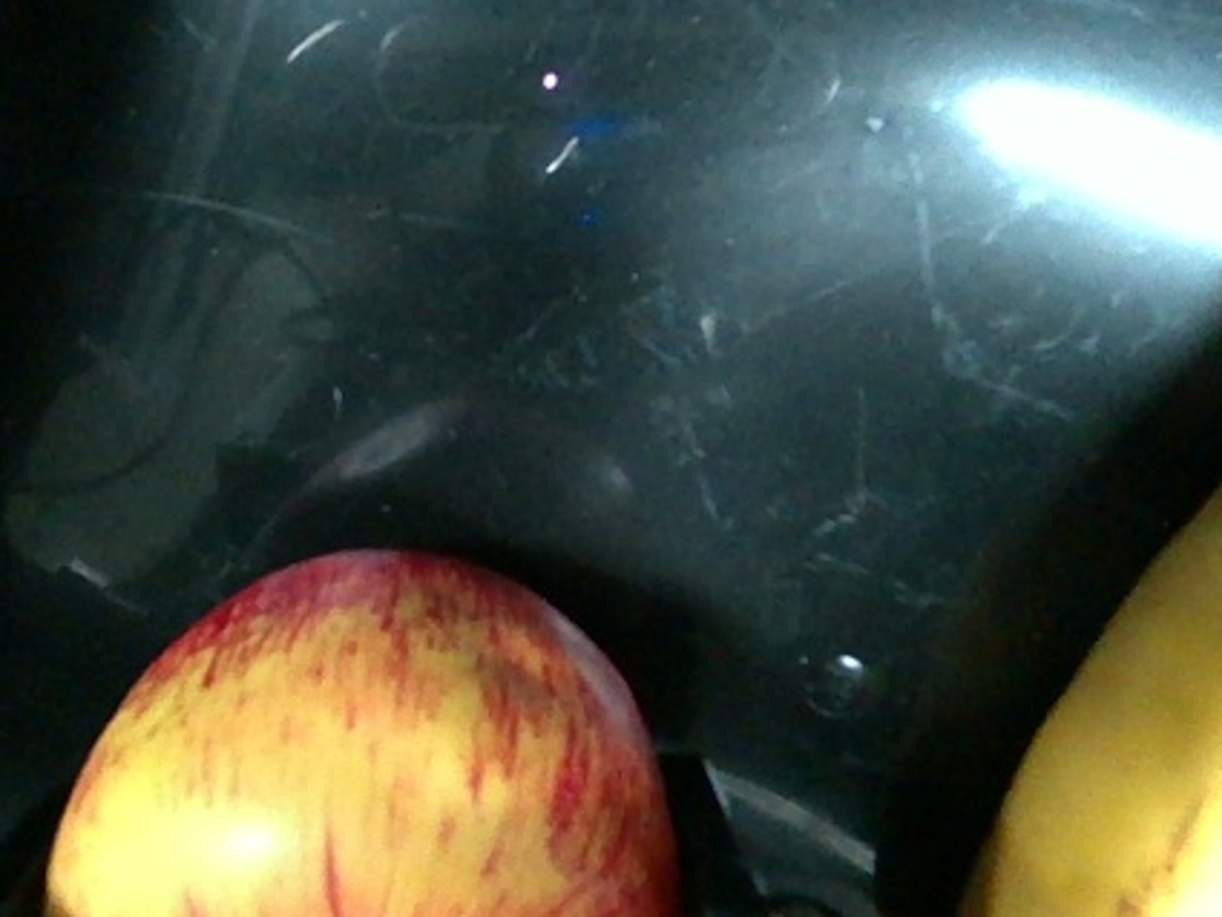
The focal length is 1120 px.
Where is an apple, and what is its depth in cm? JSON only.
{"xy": [369, 852], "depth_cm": 10.5}
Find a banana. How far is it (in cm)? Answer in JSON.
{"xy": [1180, 832], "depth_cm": 12.0}
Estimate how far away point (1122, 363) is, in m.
0.142
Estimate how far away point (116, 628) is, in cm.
17.6
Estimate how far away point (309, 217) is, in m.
0.153
